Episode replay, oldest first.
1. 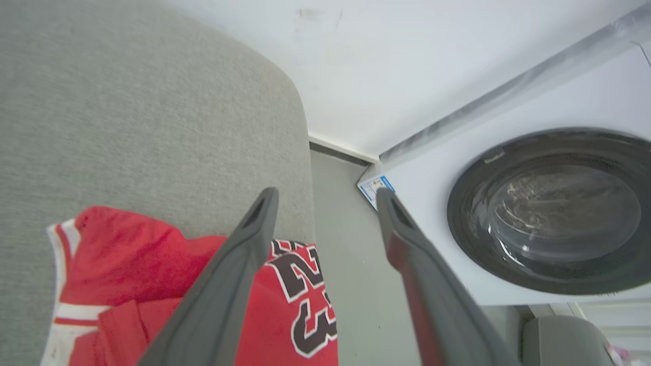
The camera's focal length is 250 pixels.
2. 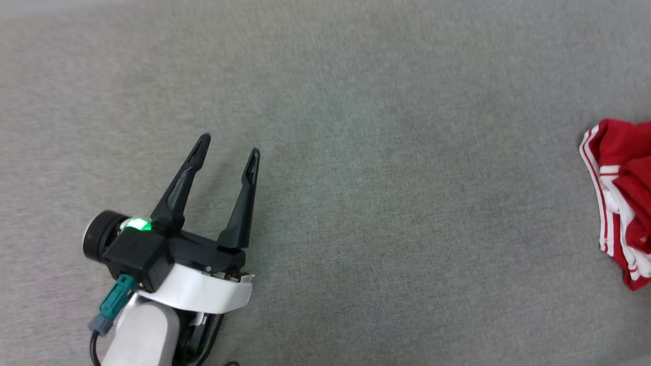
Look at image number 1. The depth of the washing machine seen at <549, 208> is 571 millimetres.
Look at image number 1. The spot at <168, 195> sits 196 millimetres from the camera.
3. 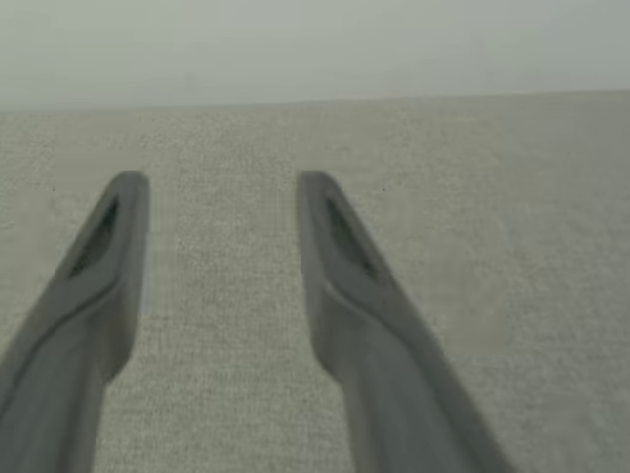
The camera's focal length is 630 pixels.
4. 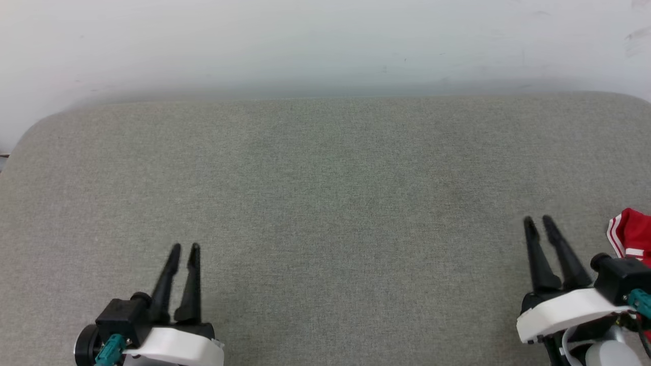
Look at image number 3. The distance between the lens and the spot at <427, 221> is 319 millimetres.
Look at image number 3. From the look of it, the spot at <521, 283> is 286 millimetres from the camera.
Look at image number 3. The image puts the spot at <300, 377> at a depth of 244 millimetres.
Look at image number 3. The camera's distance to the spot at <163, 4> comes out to 544 millimetres.
